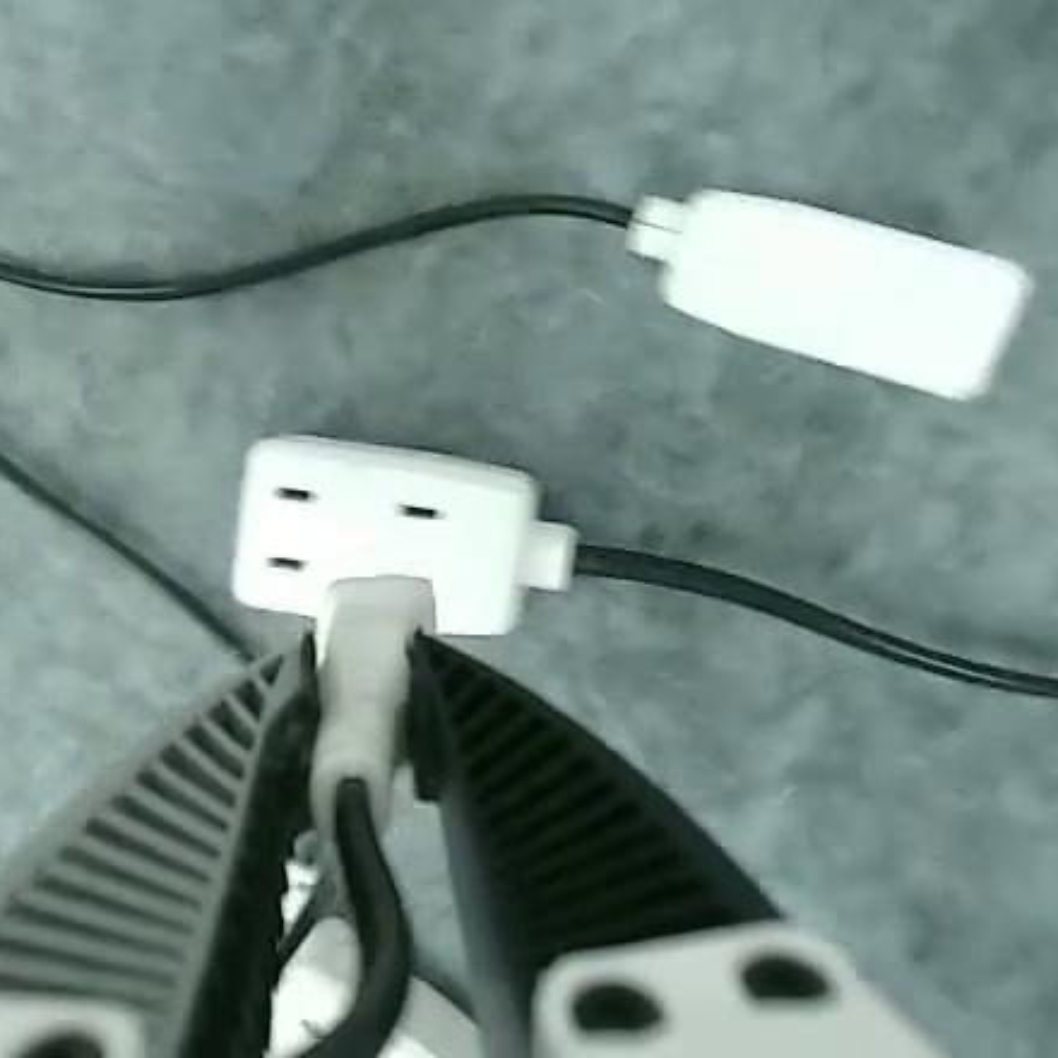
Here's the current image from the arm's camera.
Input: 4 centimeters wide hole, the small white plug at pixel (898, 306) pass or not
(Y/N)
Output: Y
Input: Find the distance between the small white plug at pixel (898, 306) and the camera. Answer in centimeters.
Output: Its depth is about 15.9 centimeters.
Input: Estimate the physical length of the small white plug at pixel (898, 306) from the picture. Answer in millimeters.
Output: Looks like 59 millimeters.
